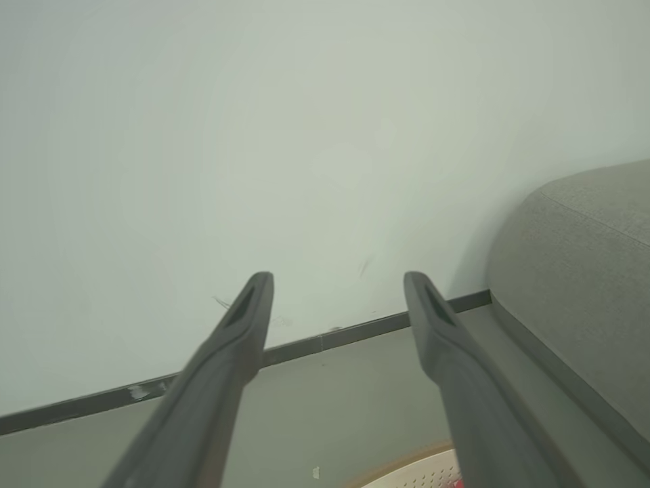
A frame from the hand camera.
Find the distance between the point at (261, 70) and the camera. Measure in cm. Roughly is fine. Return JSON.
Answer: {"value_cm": 42}
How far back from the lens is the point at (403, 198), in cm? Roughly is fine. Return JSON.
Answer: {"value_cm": 57}
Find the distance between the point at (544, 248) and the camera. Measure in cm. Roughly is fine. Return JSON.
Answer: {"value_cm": 51}
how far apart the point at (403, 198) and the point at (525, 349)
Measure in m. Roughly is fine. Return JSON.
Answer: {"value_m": 0.40}
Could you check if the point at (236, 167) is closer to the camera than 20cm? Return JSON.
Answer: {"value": false}
